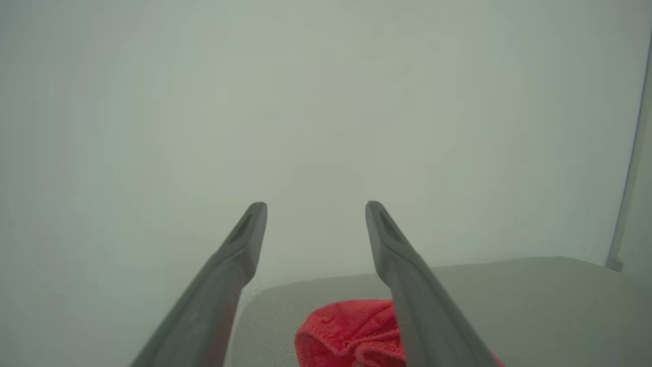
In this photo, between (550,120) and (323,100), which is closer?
(323,100)

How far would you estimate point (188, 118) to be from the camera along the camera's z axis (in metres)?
0.514

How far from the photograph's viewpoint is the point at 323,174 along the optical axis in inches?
24.26

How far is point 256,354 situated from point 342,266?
344 millimetres

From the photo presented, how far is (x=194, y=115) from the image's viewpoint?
0.516 m

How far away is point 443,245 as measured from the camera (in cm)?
75.2

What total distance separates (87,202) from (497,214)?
109.5 cm

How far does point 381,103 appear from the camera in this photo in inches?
23.71

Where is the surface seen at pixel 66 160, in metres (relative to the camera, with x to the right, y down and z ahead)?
(-0.522, -0.084, 0.482)

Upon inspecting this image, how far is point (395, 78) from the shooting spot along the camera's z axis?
0.592 m

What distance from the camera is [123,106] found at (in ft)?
1.574

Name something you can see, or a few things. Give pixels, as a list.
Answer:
- seat [510, 295]

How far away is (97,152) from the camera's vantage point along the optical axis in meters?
0.491

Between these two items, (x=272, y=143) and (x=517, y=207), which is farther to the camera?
(x=517, y=207)

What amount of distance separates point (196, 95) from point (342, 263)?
0.534 meters

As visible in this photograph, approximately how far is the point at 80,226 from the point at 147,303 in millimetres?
227

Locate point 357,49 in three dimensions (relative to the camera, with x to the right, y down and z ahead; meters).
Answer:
(0.075, -0.347, 0.555)

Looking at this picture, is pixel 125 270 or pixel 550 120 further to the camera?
pixel 550 120
